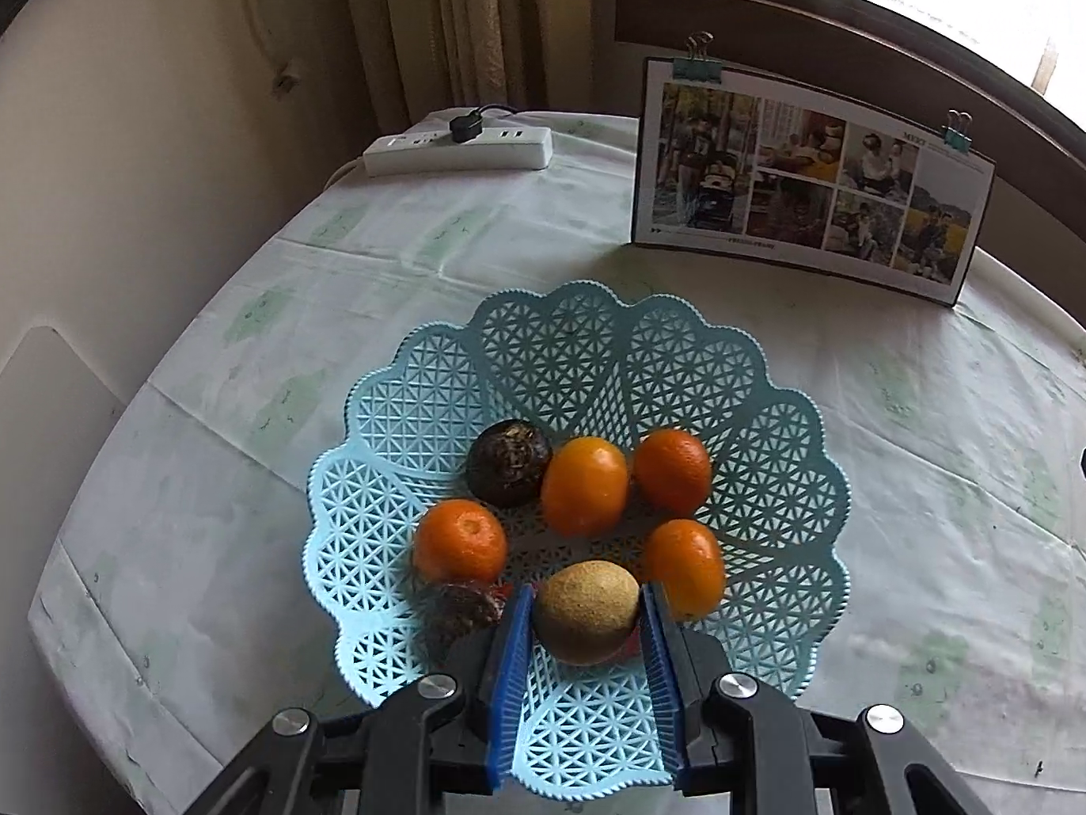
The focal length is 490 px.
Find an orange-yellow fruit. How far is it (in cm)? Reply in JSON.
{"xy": [458, 542], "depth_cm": 18.7}
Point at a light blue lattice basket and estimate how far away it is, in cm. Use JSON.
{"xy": [577, 360], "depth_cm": 24.4}
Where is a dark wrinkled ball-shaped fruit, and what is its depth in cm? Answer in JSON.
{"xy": [506, 464], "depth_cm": 21.3}
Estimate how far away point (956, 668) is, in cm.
19.0
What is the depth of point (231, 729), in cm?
17.3
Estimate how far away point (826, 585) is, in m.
0.165
